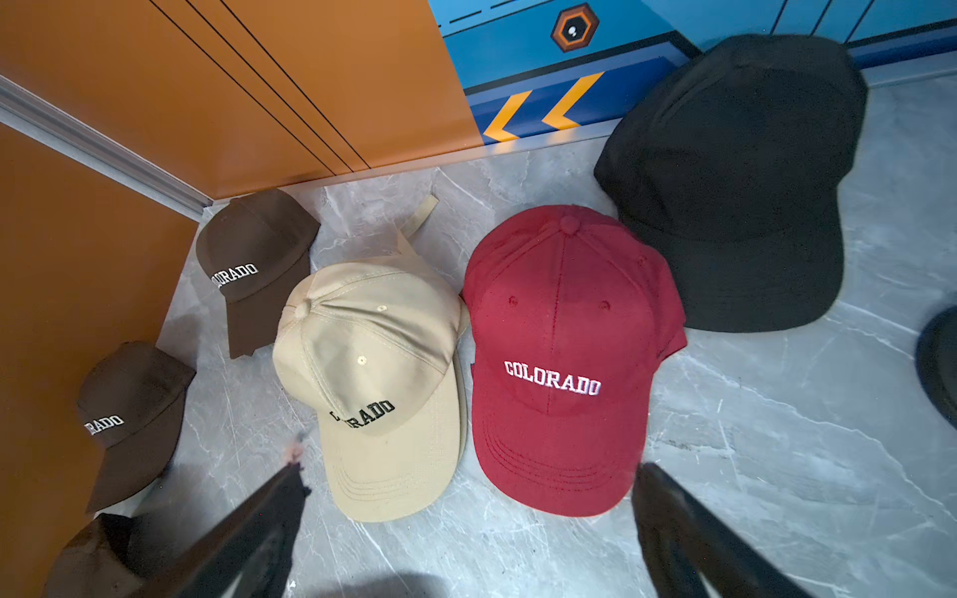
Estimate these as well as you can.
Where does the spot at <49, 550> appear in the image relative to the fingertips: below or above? The spot at <49, 550> appears below the fingertips in the image.
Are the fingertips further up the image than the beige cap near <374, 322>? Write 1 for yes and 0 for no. 0.
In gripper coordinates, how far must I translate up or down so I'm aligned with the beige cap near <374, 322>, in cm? It's 7.7 cm down.
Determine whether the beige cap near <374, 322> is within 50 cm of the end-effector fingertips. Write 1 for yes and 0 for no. 1
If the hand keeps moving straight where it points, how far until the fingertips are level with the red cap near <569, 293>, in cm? It's 16.3 cm.
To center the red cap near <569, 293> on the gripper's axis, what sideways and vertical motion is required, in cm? Move 7.5 cm to the right and 2.6 cm down.
